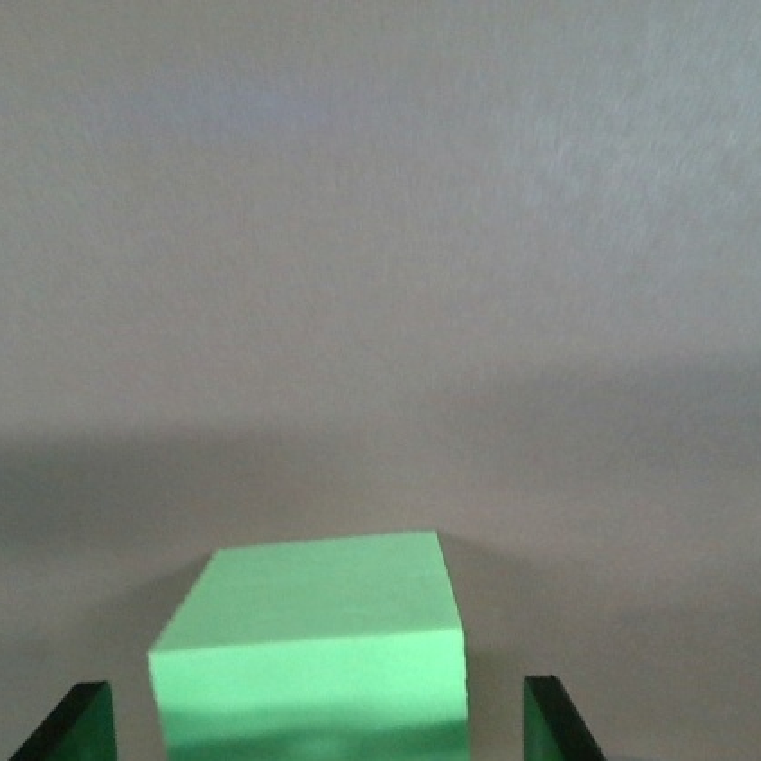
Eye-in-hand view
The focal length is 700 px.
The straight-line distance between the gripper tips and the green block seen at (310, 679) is 1.5 inches.
